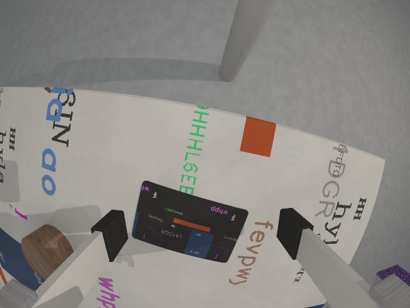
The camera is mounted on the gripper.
Input: Depth reading at the card seen at column 187, row 222?
Output: 139 mm
Input: Which would the camera see as farther away: the point at column 250, row 37 or the cylinder seen at column 45, row 249?
Output: The point at column 250, row 37
Input: From this vantage point, how far off is the point at column 111, row 169?
Output: 135 mm
Input: Tell me how far it is between the cylinder seen at column 45, row 249 and the card seen at column 187, row 222.
Output: 137 mm
Input: What's the distance from my viewpoint to the point at column 359, row 162?
Output: 139 mm
